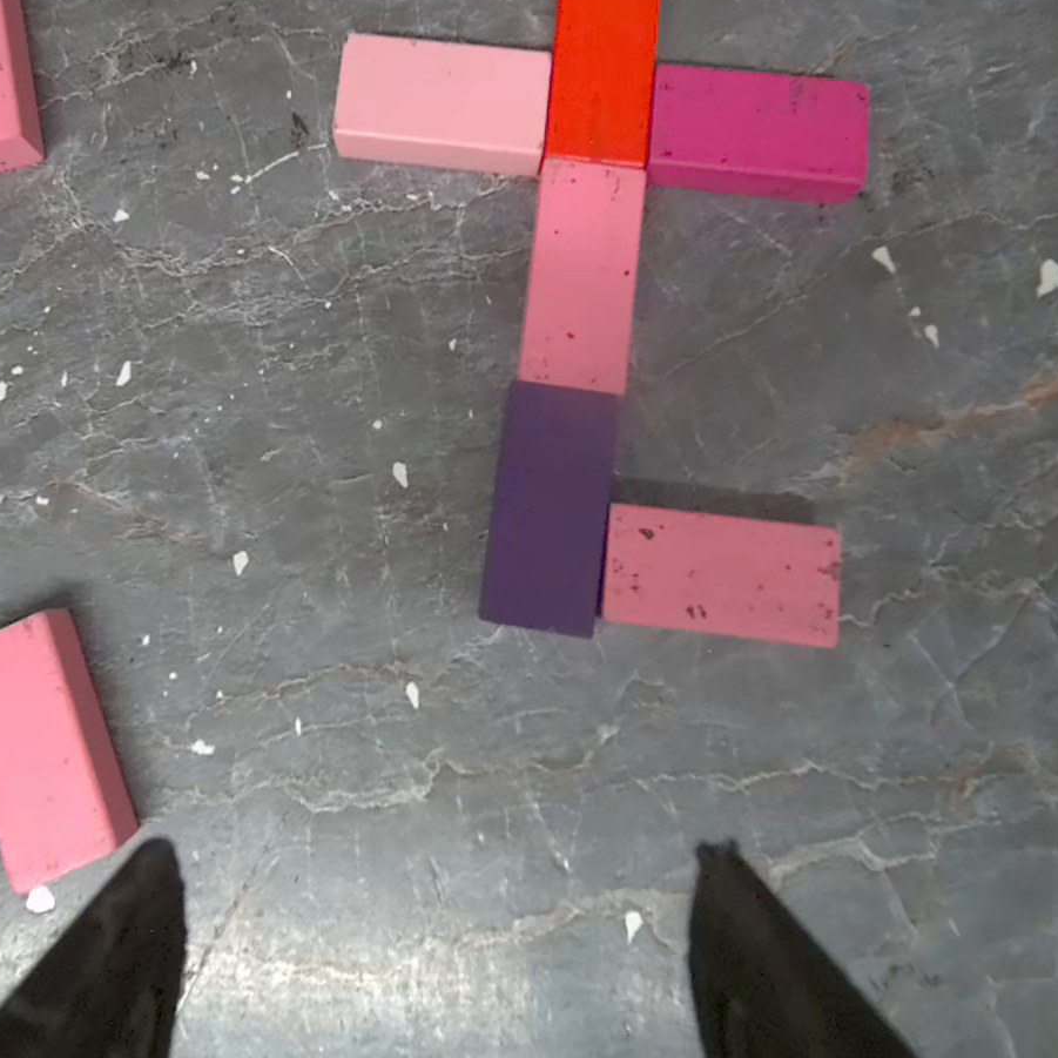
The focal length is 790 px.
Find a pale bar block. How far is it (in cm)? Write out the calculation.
Location: (443, 103)
Endpoints: (337, 94), (546, 115)
Size in pixels = sqrt((546 - 337)**2 + (115 - 94)**2) = 210 px
Real size ~ 6.0 cm
Distance from the camera = focal length * real size / size in pixels = 790 * 6.0 / 210 = 22.6 cm
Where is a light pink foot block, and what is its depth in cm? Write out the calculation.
Location: (721, 573)
Endpoints: (606, 563), (840, 589)
Size in pixels = sqrt((840 - 606)**2 + (589 - 563)**2) = 235 px
Real size ~ 6.1 cm
Distance from the camera = focal length * real size / size in pixels = 790 * 6.1 / 235 = 20.5 cm
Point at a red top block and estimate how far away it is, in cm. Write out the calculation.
Location: (604, 60)
Endpoints: (554, 58), (656, 67)
Size in pixels = sqrt((656 - 554)**2 + (67 - 58)**2) = 102 px
Real size ~ 2.9 cm
Distance from the camera = focal length * real size / size in pixels = 790 * 2.9 / 102 = 22.5 cm
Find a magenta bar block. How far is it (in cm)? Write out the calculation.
Location: (760, 133)
Endpoints: (653, 125), (867, 145)
Size in pixels = sqrt((867 - 653)**2 + (145 - 125)**2) = 215 px
Real size ~ 6.0 cm
Distance from the camera = focal length * real size / size in pixels = 790 * 6.0 / 215 = 22.0 cm
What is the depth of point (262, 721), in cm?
21.6
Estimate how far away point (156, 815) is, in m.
0.214
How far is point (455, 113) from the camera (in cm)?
22.3
